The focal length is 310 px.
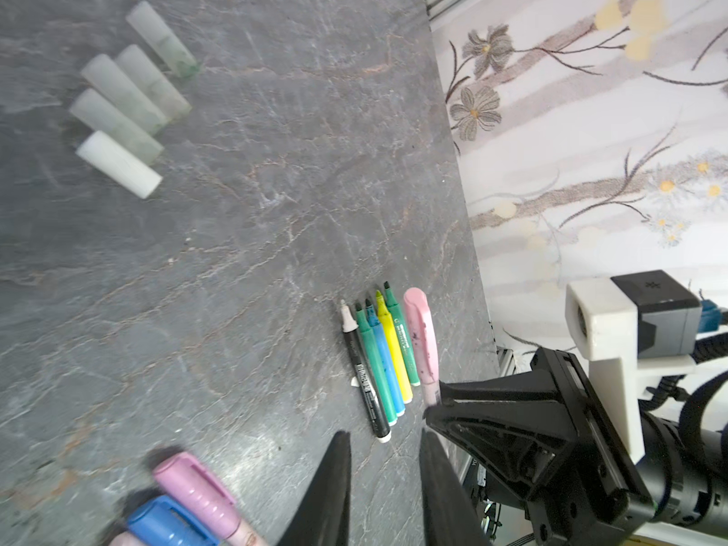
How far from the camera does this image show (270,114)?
253mm

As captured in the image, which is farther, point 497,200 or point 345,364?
point 497,200

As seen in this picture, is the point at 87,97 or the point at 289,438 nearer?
the point at 87,97

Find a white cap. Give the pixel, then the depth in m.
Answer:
(119, 163), 0.162 m

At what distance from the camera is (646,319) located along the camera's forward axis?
0.127 meters

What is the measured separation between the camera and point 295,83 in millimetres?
278

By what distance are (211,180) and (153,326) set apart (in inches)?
3.63

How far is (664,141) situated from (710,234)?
0.166 meters

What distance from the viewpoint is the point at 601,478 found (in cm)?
15.2

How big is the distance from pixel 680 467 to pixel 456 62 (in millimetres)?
699

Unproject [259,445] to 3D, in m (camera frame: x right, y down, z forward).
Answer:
(-0.069, 0.109, 0.213)

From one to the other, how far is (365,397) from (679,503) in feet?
0.727

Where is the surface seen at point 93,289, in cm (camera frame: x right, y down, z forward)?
(-13.1, 0.7, 16.0)

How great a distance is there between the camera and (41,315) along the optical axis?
0.478ft

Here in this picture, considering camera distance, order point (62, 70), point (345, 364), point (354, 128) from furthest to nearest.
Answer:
point (354, 128), point (345, 364), point (62, 70)

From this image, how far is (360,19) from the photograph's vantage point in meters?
0.374

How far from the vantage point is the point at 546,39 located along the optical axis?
1.732ft

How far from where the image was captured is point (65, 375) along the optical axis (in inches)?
5.88
